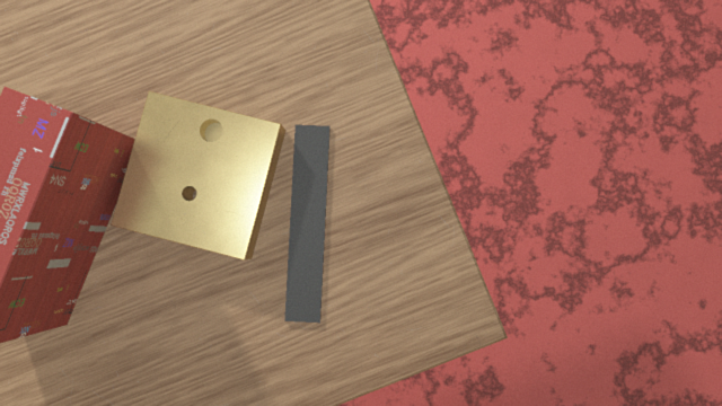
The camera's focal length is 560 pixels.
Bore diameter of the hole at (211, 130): 1.7 centimetres
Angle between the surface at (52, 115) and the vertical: 90°
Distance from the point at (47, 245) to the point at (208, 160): 11.5 centimetres
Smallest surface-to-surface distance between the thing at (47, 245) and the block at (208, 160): 0.5 centimetres
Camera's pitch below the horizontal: 86°
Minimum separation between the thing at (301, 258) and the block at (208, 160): 0.7 centimetres
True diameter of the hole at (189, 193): 1.1 centimetres
